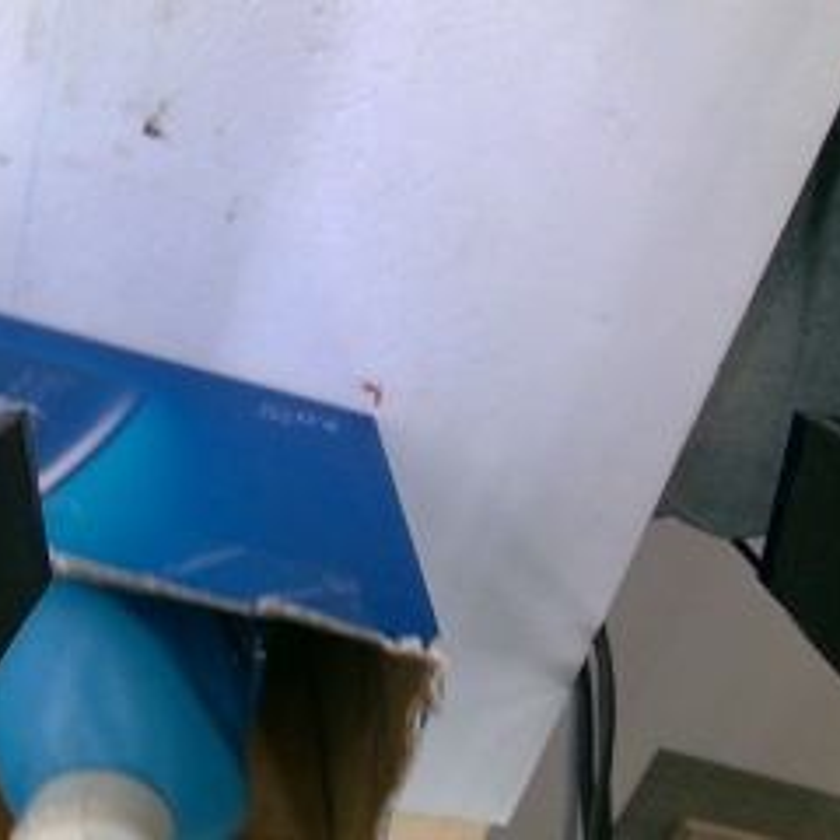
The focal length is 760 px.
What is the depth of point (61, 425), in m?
0.222
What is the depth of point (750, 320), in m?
0.401
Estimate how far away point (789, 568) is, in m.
0.096
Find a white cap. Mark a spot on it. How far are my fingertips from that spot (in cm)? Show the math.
Where the fingertips would meet: at (401, 470), depth ≈ 11.4 cm
White cap: at (92, 806), depth ≈ 15.8 cm
Forward = object depth - fingertip depth = 15.8 - 11.4 = 4.4 cm
Right of the fingertips ≈ -6.1 cm
Down from the fingertips ≈ 7.3 cm
Total distance = √(forward² + right² + down²) = √(4.4² + (-6.1)² + 7.3²) = 10.5 cm
